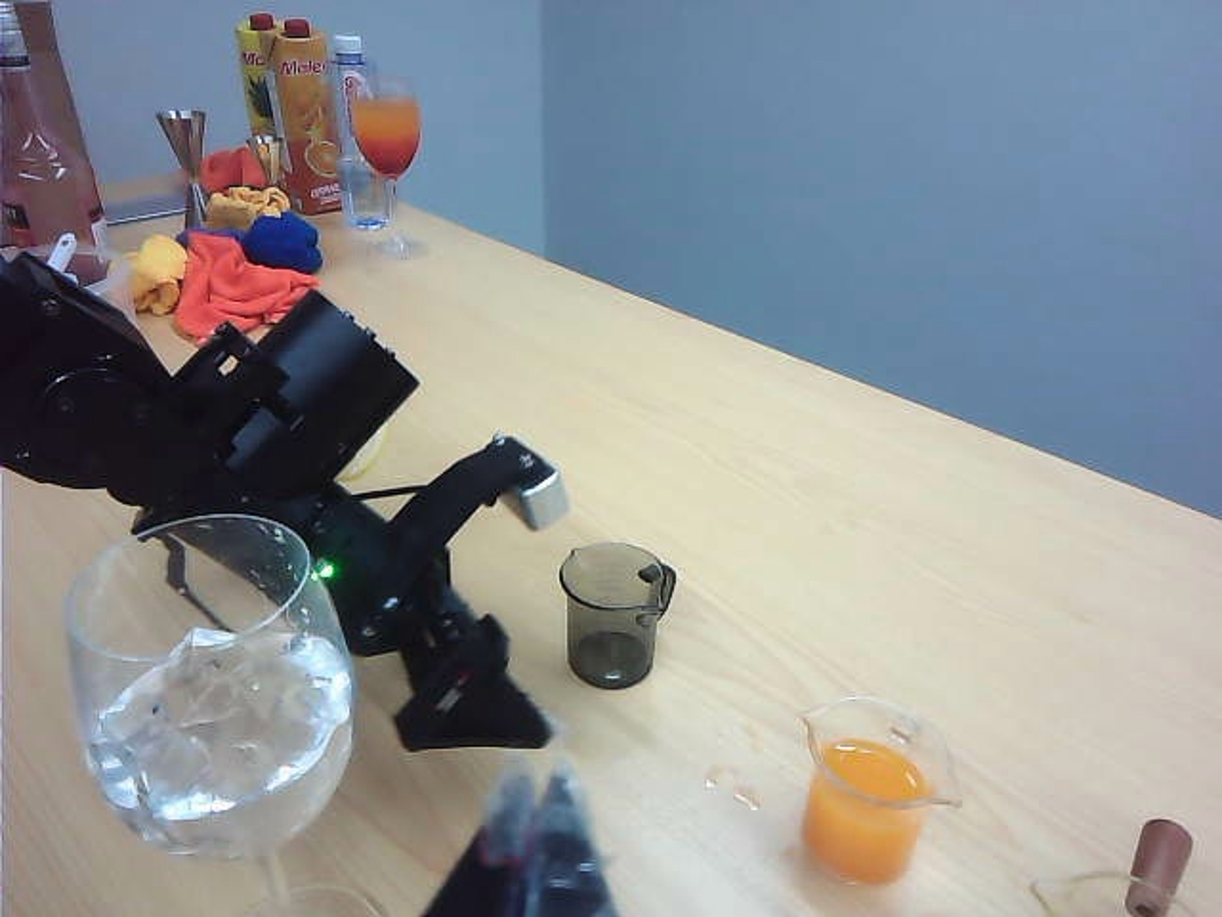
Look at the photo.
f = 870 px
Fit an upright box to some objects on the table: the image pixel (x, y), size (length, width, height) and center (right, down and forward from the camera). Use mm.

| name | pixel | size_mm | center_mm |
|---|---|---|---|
| glass of orange juice | [881, 767] | [110, 73, 53] | [133, 142, 414] |

